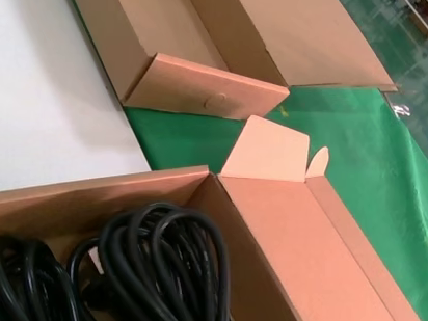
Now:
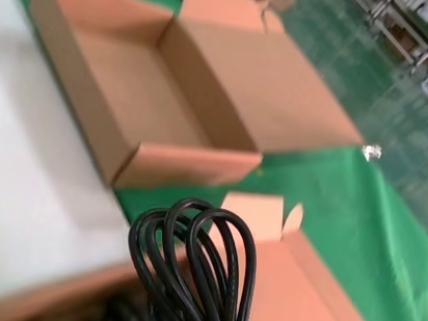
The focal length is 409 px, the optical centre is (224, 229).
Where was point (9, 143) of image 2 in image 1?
[11, 47]
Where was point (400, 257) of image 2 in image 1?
out of view
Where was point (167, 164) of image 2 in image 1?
[186, 83]
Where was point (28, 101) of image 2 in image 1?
[34, 7]
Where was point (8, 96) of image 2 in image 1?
out of view
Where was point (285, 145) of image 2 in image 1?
[314, 81]
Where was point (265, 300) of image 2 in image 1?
[289, 237]
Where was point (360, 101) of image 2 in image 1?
hidden
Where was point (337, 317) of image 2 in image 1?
[363, 268]
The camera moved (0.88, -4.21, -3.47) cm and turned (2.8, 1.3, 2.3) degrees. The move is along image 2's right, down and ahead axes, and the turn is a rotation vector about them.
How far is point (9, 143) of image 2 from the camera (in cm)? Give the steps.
In image 1: (11, 47)
Lens distortion: small
Without the rotation = (11, 47) rotated by (-2.8, -1.3, -2.3) degrees = (-3, 77)
Parallax in y = 77 - 143 = -66 px
Pixels from centre = 77 - 229 = -152 px
Depth = (focal length * move down - pixels from centre * move ahead) / parallax = (409 * (-4.21) - (-152) * (-3.47)) / (-66) = (-1721.89 - 527.44) / (-66) = -2249.33 / (-66) = 34.1 cm
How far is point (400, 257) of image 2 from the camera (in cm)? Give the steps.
In image 1: out of view, so can't triangulate
Estimated depth: about 60.5 cm
